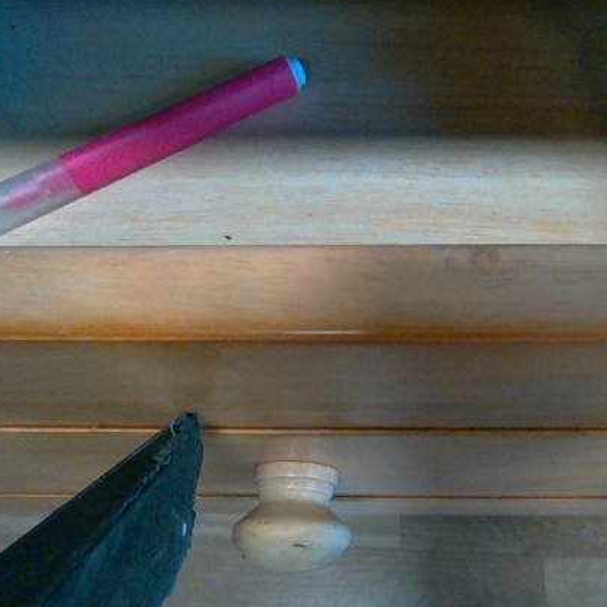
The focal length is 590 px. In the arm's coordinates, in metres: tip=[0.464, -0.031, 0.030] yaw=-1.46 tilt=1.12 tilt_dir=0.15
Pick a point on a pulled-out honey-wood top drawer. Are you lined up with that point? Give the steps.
Pulled-out honey-wood top drawer: pixel (383, 296)
Going straight down, the gripper lands at: (429, 426)
Offset right in the picture ≈ -0.007 m
Offset up in the picture ≈ 0.003 m
Picture right, in the arm's axes = (cos(yaw), sin(yaw)) = (cos(-1.46), sin(-1.46)) = (0.111, -0.994)
Picture up, in the arm's axes = (-sin(yaw), cos(yaw)) = (0.994, 0.111)
Move = offset right × picture right + offset up × picture up = -0.007 × (0.111, -0.994) + 0.003 × (0.994, 0.111) = (0.002, 0.007) m
Goal = tip + move = (0.464, -0.031) + (0.002, 0.007) = (0.466, -0.024) m
Distance to move = √(0.002² + 0.007²) = 0.007 m
Lined up (within 0.02 m)? 0.007 < 0.02, so yes
